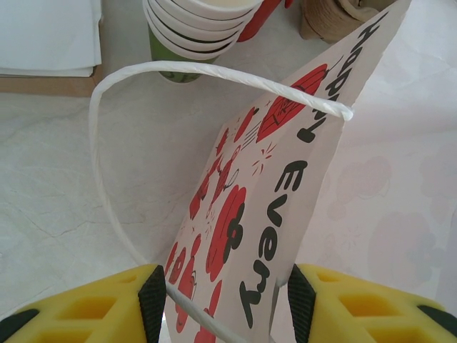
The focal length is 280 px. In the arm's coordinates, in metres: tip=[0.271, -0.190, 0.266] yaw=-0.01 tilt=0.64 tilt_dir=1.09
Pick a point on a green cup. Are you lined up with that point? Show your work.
Green cup: pixel (161, 53)
Going straight down, the gripper lands at: (156, 225)
Error right in the image ~ -0.006 m
Error up in the image ~ 0.168 m
Image right, in the arm's axes = (cos(yaw), sin(yaw)) = (cos(-0.01), sin(-0.01)) = (1.000, -0.010)
Image up, in the arm's axes = (-sin(yaw), cos(yaw)) = (0.010, 1.000)
Move = error right * image right + error up * image up = -0.006 * (1.000, -0.010) + 0.168 * (0.010, 1.000) = (-0.004, 0.168) m
Target = tip + move = (0.271, -0.190) + (-0.004, 0.168) = (0.267, -0.022) m
Length of the move = sqrt((-0.004)**2 + 0.168**2) = 0.168 m
Lined up (within 0.02 m)? 0.168 >= 0.02, so no
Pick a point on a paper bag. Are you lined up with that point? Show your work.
Paper bag: pixel (251, 219)
Going straight down, the gripper lands at: (156, 225)
Error right in the image ~ 0.023 m
Error up in the image ~ 0.017 m
Image right, in the arm's axes = (cos(yaw), sin(yaw)) = (cos(-0.01), sin(-0.01)) = (1.000, -0.010)
Image up, in the arm's axes = (-sin(yaw), cos(yaw)) = (0.010, 1.000)
Move = error right * image right + error up * image up = 0.023 * (1.000, -0.010) + 0.017 * (0.010, 1.000) = (0.023, 0.017) m
Target = tip + move = (0.271, -0.190) + (0.023, 0.017) = (0.294, -0.173) m
Length of the move = sqrt(0.023**2 + 0.017**2) = 0.029 m
Lined up (within 0.02 m)? 0.029 >= 0.02, so no
